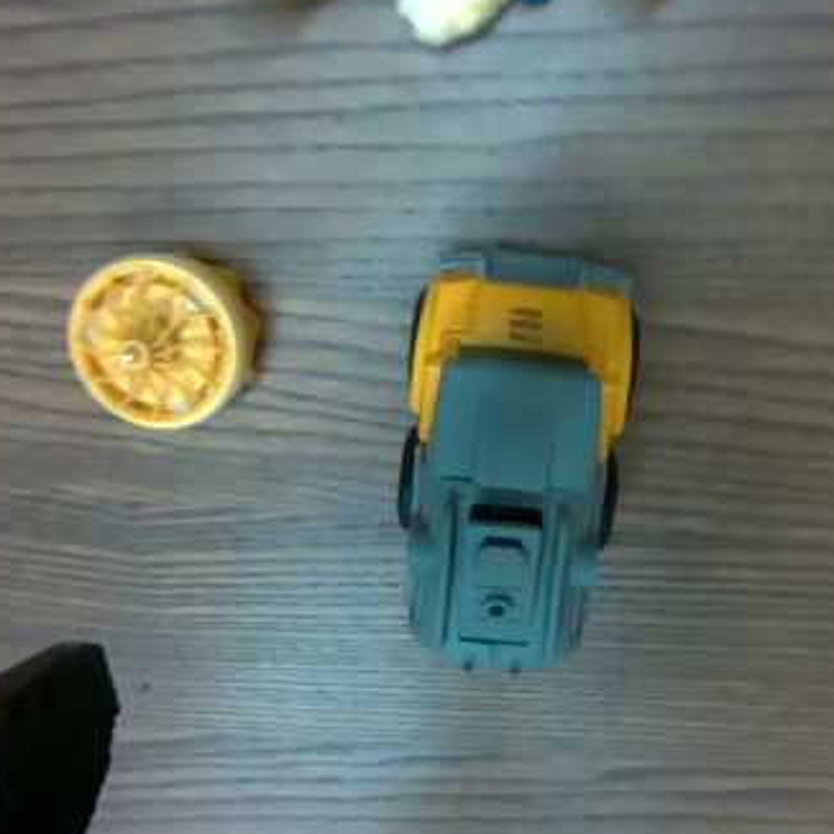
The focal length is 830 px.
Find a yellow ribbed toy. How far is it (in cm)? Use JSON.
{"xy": [162, 318], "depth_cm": 23.8}
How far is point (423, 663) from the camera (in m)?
0.29
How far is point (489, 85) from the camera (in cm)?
23.8
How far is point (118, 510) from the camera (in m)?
0.28
